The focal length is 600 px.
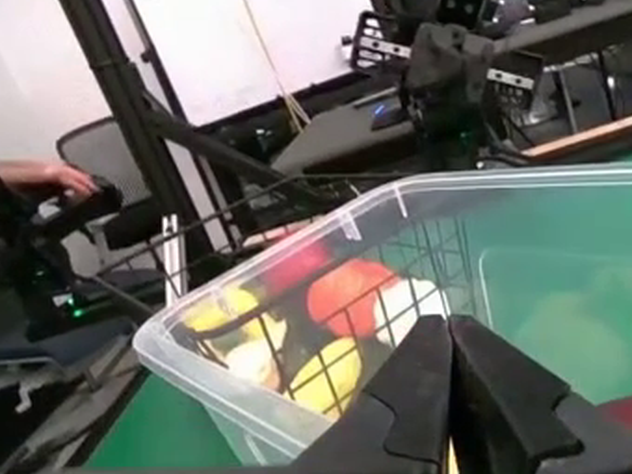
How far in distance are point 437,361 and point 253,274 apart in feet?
0.772

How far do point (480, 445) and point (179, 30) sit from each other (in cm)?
397.9

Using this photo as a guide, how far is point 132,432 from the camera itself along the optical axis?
0.530m

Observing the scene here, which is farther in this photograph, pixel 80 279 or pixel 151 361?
pixel 80 279

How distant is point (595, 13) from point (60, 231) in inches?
37.03

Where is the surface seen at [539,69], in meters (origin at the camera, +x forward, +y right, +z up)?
(0.562, 0.216, 0.162)

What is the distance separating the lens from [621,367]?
0.888ft

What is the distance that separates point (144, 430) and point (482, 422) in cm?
49.4

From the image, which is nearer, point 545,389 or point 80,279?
point 545,389

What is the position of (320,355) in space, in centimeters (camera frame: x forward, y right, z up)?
(34.4, 0.4, -6.7)

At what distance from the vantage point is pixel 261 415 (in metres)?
0.183

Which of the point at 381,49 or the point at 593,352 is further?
the point at 381,49

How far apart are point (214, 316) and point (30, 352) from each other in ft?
7.171

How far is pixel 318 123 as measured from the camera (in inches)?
61.68

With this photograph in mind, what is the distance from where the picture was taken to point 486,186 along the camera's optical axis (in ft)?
1.015

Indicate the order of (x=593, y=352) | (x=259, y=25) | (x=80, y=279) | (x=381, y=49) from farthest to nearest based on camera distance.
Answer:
(x=259, y=25), (x=80, y=279), (x=381, y=49), (x=593, y=352)

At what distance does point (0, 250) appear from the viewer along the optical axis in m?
0.864

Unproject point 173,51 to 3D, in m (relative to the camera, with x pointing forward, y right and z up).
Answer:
(3.809, -0.848, 1.128)

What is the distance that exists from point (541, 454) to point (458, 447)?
0.105 feet

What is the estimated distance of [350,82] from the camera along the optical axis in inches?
141.20

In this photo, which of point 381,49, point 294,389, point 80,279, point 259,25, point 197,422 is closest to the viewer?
point 294,389

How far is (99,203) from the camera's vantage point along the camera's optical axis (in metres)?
0.876

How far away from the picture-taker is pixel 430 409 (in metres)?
0.069
